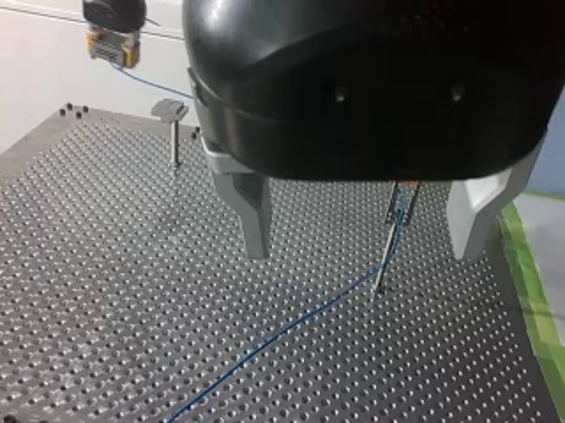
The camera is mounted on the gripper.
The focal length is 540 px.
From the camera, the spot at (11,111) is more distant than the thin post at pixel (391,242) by ninety-three centimetres.
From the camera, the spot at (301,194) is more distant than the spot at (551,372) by twenty-eight centimetres.
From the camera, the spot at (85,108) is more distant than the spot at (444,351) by forty-three centimetres.
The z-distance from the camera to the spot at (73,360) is fifty-five centimetres.
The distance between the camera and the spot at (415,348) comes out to sixty-two centimetres.
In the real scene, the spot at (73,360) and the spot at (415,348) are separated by thirty-seven centimetres, point to point.
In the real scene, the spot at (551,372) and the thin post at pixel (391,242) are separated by twenty-four centimetres, point to point.
